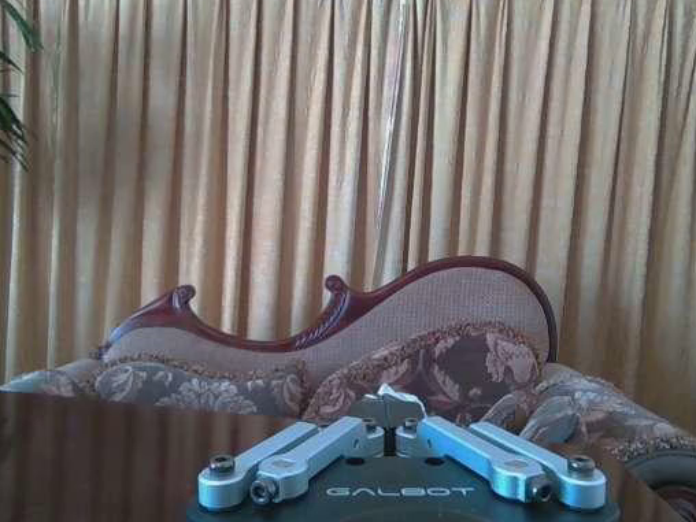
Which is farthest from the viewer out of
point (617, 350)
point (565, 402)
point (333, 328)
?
point (617, 350)

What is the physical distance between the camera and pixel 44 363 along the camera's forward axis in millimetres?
2553

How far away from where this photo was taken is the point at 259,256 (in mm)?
2501

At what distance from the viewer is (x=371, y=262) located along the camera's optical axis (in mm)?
2467

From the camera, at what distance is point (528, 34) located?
8.053ft

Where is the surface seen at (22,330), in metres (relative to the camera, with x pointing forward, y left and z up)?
(2.558, 1.557, -0.336)

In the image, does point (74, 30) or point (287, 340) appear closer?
point (287, 340)

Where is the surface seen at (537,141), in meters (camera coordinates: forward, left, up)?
(2.454, -0.867, 0.543)

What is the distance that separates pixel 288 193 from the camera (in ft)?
8.202

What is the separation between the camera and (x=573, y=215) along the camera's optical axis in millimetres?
2433

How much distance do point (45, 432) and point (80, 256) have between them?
6.941ft

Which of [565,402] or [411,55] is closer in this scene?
[565,402]

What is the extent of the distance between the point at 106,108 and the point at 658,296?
2706mm

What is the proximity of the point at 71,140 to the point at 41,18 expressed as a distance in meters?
0.583

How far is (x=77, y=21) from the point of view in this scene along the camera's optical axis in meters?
2.562

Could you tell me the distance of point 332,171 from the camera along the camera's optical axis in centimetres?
248.5

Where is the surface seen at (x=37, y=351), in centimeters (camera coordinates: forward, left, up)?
(257.2, 149.6, -43.8)

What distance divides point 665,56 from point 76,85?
2701mm

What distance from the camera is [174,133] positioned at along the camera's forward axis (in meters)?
2.543

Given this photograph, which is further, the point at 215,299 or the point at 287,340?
the point at 215,299

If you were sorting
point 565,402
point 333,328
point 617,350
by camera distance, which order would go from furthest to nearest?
point 617,350, point 333,328, point 565,402

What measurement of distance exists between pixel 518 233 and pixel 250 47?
4.930 feet

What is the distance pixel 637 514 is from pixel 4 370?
2.828 metres
